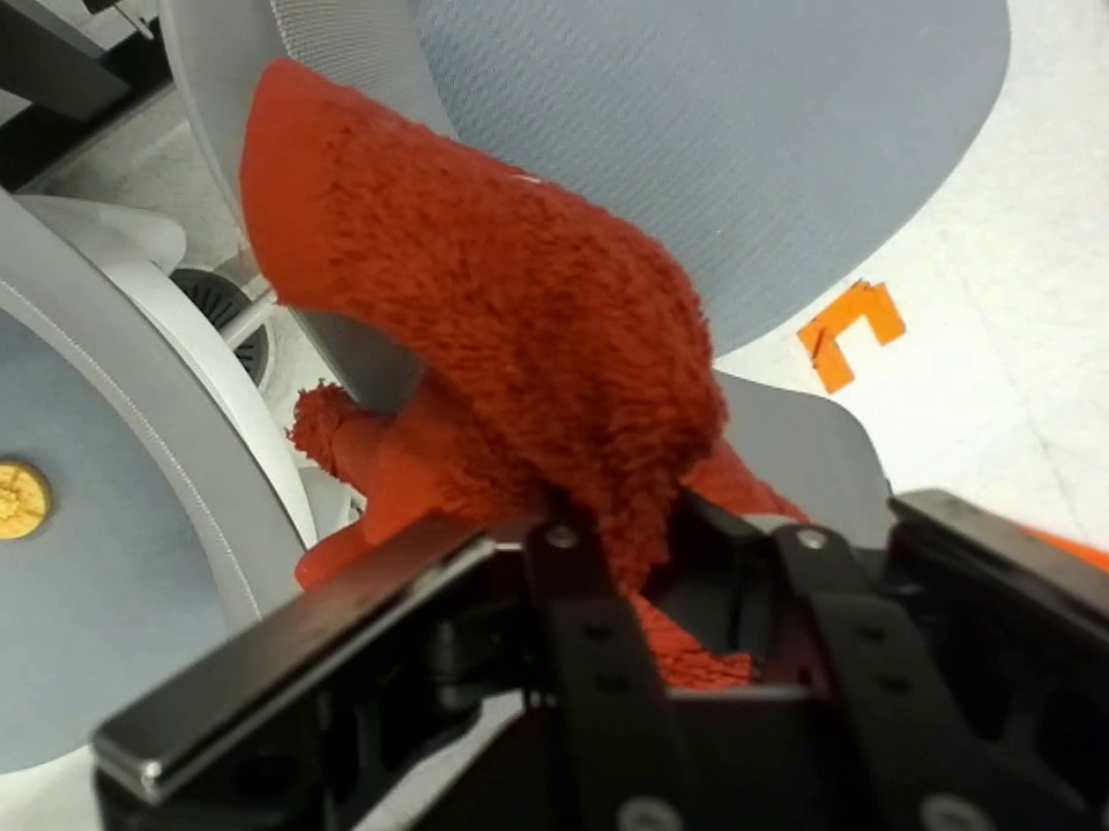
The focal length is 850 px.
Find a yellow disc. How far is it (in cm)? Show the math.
Position in the image: (8, 500)
Edges: (6, 461), (6, 539)
Span in pixels = 539 − 461 = 78 px
Real span ≈ 7.3 cm
Distance from the camera = focal length × real span ÷ span in pixels = 850 × 7.3 ÷ 78 = 79.6 cm
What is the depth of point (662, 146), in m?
0.681
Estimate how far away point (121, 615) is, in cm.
82.0
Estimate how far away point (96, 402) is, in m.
0.791
